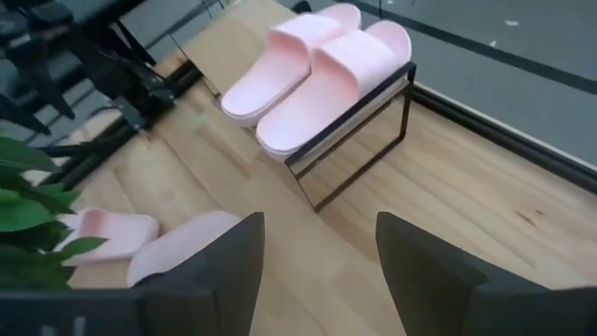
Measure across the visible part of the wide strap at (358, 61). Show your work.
Actual span ≈ 8.9 cm
Endpoints: (326, 43), (386, 77)
Span in the image = √((386 - 326)² + (77 - 43)²) = 69 px
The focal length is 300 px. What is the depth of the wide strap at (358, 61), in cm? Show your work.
Distance = focal length × actual span / span in the image = 300 × 8.9 / 69 = 38.7 cm
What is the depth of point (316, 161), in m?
0.39
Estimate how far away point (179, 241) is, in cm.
48.6
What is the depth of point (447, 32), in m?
1.73
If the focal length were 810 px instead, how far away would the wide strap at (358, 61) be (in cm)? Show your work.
Distance = focal length × actual span / span in the image = 810 × 8.9 / 69 = 104.5 cm
